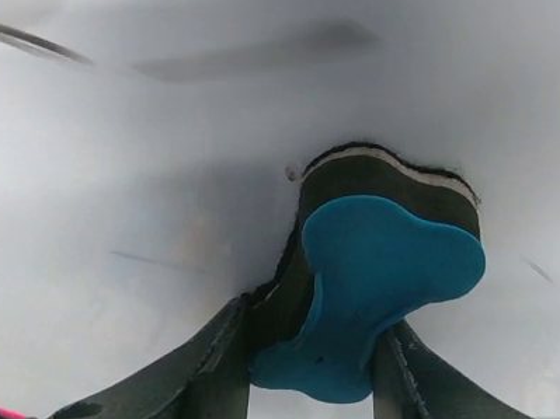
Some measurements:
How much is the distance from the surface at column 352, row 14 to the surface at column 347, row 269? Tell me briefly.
Best guess: 5 centimeters.

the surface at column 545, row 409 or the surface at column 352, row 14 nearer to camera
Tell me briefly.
The surface at column 352, row 14, by the look of it.

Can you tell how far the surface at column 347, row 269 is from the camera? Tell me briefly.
The camera is 11 centimeters from the surface at column 347, row 269.

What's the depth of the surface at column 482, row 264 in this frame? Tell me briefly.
11 centimeters from the camera.

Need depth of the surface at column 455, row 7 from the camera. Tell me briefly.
10 centimeters.

